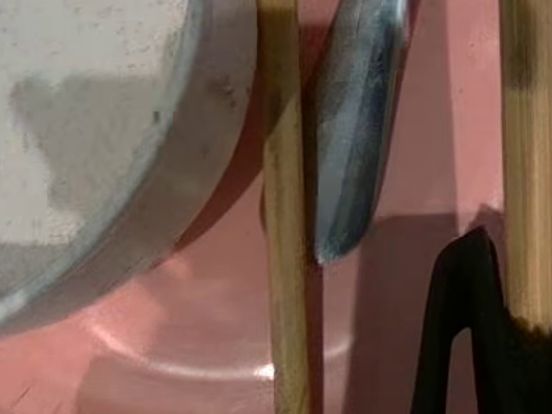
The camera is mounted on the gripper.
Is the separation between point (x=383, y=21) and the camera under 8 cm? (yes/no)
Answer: No.
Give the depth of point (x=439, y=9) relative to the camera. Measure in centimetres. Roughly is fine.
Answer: 17 cm.
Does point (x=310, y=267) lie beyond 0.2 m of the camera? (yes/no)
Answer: No.
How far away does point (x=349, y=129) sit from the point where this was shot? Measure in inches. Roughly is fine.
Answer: 6 in.
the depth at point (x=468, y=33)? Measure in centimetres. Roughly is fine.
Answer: 17 cm.
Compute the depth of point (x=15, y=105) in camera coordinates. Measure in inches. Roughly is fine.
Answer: 7 in.
